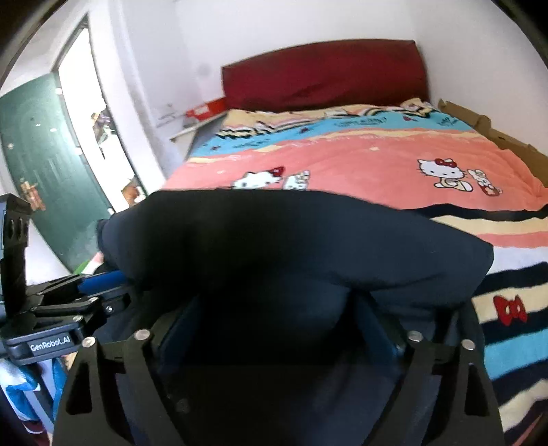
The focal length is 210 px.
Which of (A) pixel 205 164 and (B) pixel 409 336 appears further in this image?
(A) pixel 205 164

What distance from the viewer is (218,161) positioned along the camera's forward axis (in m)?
0.84

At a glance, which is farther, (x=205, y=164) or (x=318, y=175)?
(x=205, y=164)

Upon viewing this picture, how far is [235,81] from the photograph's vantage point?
119.7cm

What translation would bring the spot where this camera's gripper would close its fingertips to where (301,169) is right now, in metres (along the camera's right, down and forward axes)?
(0.065, -0.222, 0.446)

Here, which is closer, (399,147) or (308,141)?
(399,147)

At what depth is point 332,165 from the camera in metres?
0.56

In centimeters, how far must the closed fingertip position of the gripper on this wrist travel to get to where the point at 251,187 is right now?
46.8

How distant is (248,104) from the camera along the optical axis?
1.28 meters

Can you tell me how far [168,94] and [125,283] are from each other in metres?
1.54

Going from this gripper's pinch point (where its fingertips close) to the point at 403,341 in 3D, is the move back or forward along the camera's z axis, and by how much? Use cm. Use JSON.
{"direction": "back", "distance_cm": 6.1}

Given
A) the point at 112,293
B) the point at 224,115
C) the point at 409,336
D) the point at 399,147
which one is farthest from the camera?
the point at 224,115

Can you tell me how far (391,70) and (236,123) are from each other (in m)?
1.11

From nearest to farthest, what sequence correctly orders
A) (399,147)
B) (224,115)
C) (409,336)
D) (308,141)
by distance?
(409,336)
(399,147)
(308,141)
(224,115)

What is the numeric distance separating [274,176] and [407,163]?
0.38 metres

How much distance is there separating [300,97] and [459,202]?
1.23 metres

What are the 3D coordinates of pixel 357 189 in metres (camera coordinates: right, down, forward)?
(0.180, -0.106, 0.450)

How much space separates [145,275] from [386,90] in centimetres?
152.2

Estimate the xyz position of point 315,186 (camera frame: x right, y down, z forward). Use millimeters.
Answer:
(91, -122, 503)

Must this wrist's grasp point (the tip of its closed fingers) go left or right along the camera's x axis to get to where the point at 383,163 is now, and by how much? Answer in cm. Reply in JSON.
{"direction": "right", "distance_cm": 28.9}

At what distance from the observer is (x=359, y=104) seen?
111.1 cm

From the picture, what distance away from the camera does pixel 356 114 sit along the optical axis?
97.2 centimetres

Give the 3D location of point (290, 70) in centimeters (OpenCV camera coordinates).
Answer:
(7.9, -108.4, 107.6)

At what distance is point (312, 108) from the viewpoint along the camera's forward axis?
3.954ft

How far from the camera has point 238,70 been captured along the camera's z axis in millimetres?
1147

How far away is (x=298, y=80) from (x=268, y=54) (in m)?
0.29

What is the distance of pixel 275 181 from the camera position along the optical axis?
55.7 cm
